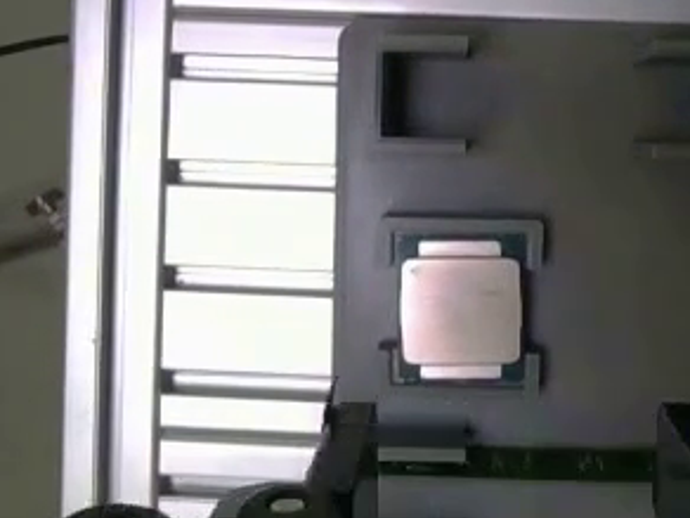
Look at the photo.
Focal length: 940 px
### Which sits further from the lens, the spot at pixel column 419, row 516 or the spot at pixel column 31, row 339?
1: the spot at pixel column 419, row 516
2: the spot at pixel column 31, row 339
2

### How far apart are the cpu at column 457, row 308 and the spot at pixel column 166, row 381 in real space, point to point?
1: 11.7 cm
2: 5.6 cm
1

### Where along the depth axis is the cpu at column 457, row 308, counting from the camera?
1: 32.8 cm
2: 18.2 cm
1

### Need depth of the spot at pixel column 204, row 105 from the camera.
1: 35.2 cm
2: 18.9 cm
1

